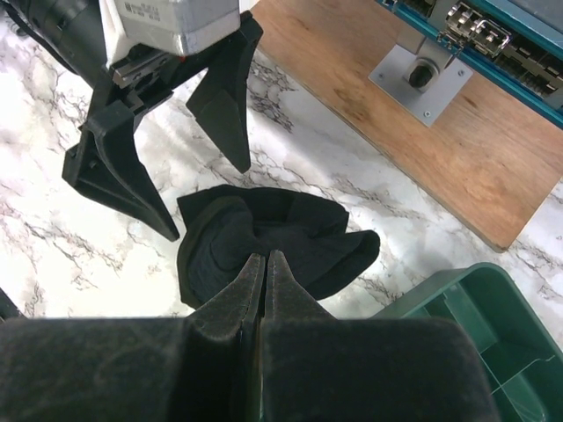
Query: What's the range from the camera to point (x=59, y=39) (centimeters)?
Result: Point (x=59, y=39) lies at roughly 20.0 centimetres from the camera.
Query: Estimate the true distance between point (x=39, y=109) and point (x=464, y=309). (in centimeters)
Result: Taking depth into account, point (x=39, y=109) and point (x=464, y=309) are 57.2 centimetres apart.
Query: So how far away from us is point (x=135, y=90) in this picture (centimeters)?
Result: Relative to the camera, point (x=135, y=90) sits at a depth of 22.2 centimetres.
